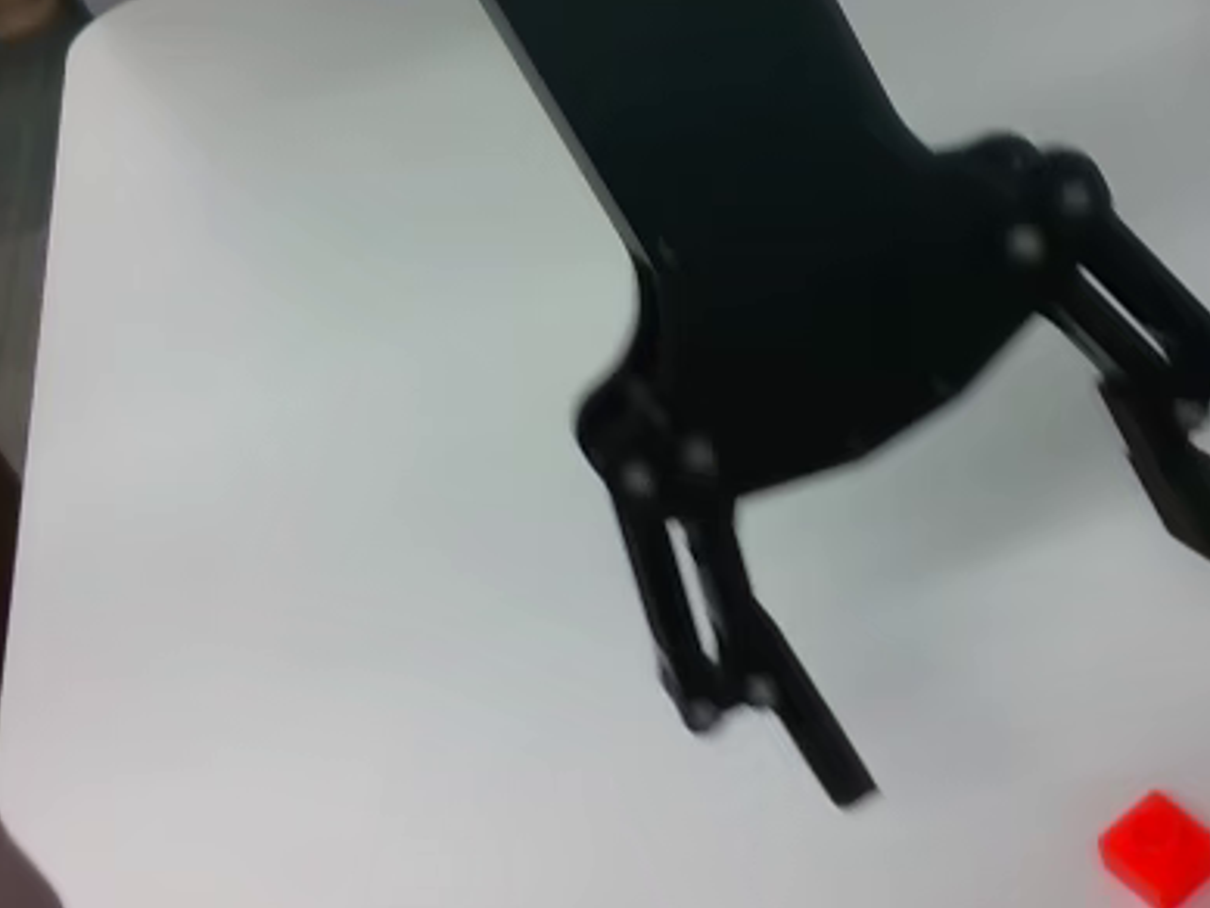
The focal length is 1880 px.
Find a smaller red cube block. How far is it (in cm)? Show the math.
Pixel: (1161, 853)
Endpoints: (1128, 884), (1194, 818)
Size in pixels = √((1194 − 1128)² + (884 − 818)²) = 93 px
Real size ≈ 1.7 cm
Depth = focal length × real size / size in pixels = 1880 × 1.7 / 93 = 34.4 cm
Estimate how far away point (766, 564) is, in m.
0.44
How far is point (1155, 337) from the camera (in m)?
0.31
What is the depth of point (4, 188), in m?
2.27
